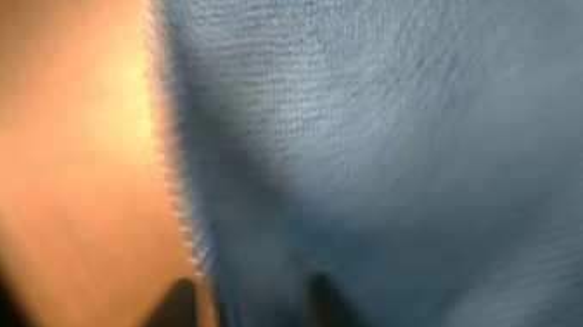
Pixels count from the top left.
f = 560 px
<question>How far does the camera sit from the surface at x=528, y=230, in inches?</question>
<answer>5.4</answer>
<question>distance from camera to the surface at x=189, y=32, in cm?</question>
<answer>14.7</answer>
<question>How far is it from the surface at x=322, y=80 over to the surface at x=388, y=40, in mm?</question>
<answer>19</answer>
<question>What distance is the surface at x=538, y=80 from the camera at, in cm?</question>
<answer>12.9</answer>
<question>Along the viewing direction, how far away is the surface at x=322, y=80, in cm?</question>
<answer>14.0</answer>
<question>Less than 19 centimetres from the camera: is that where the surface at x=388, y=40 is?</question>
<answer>Yes.</answer>
